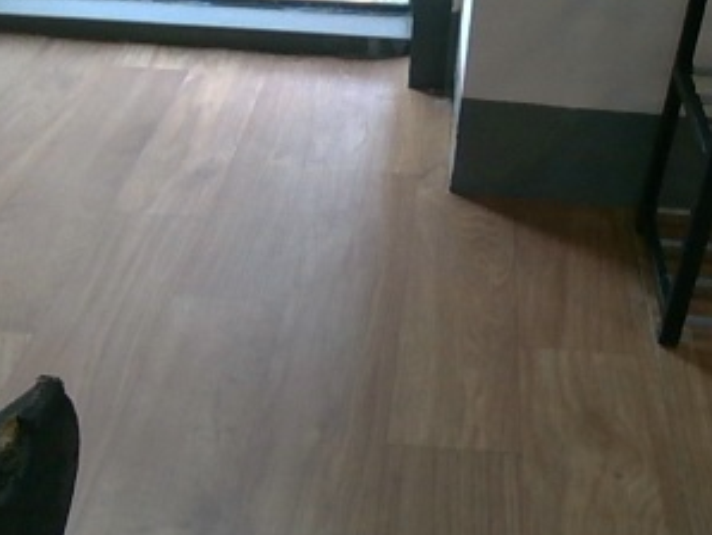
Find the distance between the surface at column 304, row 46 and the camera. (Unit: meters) ~1.343 m
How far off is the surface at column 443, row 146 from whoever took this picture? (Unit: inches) ~44.5 in
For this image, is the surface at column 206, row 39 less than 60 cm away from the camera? No
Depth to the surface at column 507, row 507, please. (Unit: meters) ~0.712 m
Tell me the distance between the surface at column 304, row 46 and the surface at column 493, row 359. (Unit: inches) ~26.5 in
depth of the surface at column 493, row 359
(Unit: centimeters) ~83.2 cm
